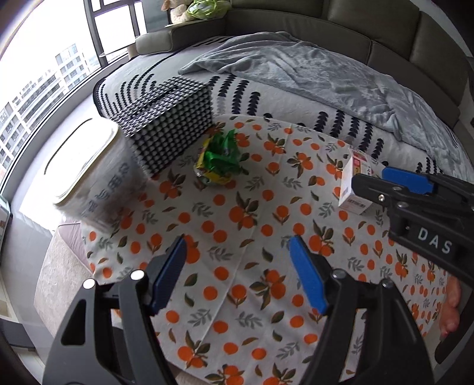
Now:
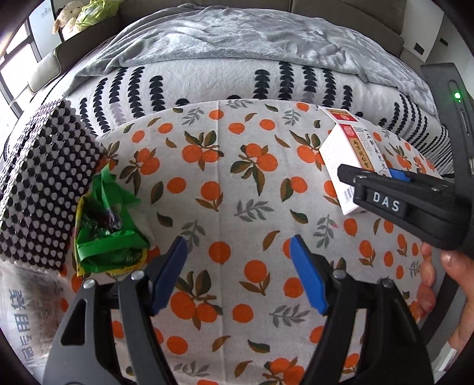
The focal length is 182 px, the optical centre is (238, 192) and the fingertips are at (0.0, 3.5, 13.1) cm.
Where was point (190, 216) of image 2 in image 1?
[259, 173]
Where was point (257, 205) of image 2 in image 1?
[295, 182]
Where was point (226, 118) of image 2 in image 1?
[293, 135]
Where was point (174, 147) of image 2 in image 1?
[260, 139]
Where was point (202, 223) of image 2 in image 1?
[264, 178]
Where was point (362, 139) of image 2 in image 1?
[363, 167]
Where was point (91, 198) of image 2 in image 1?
[215, 141]
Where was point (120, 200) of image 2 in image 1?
[233, 148]
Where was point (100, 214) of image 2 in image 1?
[217, 150]
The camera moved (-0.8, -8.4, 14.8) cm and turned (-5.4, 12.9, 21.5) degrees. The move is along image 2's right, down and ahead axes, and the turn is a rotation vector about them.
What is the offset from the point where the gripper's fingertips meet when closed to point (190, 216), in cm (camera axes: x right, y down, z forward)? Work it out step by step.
Match in image 1: (259, 173)
Lens distortion: small
Corrected for the turn = (259, 173) rotated by (5.4, -12.9, -21.5) degrees = (207, 157)
Parallax in y = 157 − 216 = -59 px
Pixels from centre = 157 − 192 = -35 px
Depth = (focal length × move down − pixels from centre × move ahead) ÷ parallax = (182 × (-8.4) − (-35) × 14.8) ÷ (-59) = (-1528.8 − (-518)) ÷ (-59) = -1010.8 ÷ (-59) = 17.1 cm
Right of the camera = (x − centre x) × depth ÷ focal length = (190 − 238) × 17.1 ÷ 182 = -4.5 cm
Down from the camera = (y − centre y) × depth ÷ focal length = (216 − 192) × 17.1 ÷ 182 = 2.3 cm
Offset = (right, down, depth) − fingertips = (-4.5, 2.3, 17.1) − (0.0, 3.5, 13.1) = (-4.5, -1.2, 4.0) cm
Between the fingers? no
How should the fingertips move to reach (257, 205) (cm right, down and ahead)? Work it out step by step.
Match in image 1: (295, 182)
Lens distortion: small
Corrected for the turn = (295, 182) rotated by (5.4, -12.9, -21.5) degrees = (243, 153)
Parallax in y = 153 − 205 = -52 px
Pixels from centre = 153 − 192 = -39 px
Depth = (focal length × move down − pixels from centre × move ahead) ÷ parallax = (182 × (-8.4) − (-39) × 14.8) ÷ (-52) = (-1528.8 − (-577.2)) ÷ (-52) = -951.6 ÷ (-52) = 18.3 cm
Right of the camera = (x − centre x) × depth ÷ focal length = (257 − 238) × 18.3 ÷ 182 = 1.9 cm
Down from the camera = (y − centre y) × depth ÷ focal length = (205 − 192) × 18.3 ÷ 182 = 1.3 cm
Offset = (right, down, depth) − fingertips = (1.9, 1.3, 18.3) − (0.0, 3.5, 13.1) = (1.9, -2.2, 5.2) cm
Between the fingers? no
